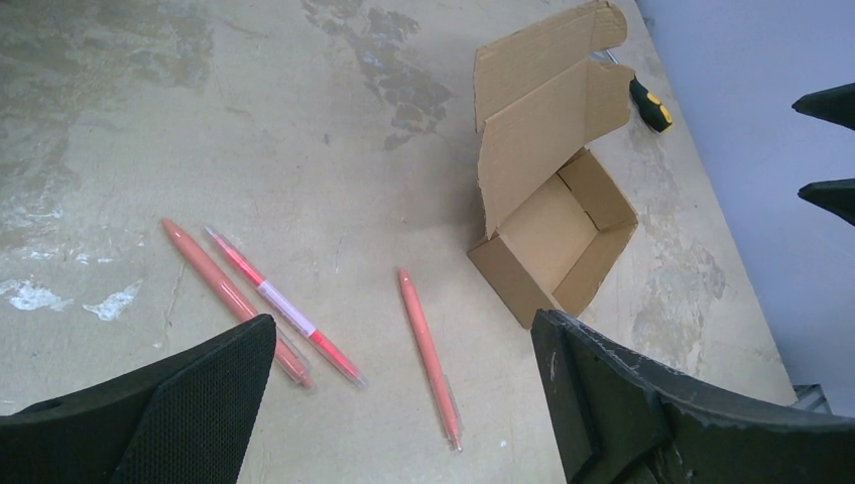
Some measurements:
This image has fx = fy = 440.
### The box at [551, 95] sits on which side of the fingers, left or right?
right

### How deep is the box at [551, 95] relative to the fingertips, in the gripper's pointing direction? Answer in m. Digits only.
0.27

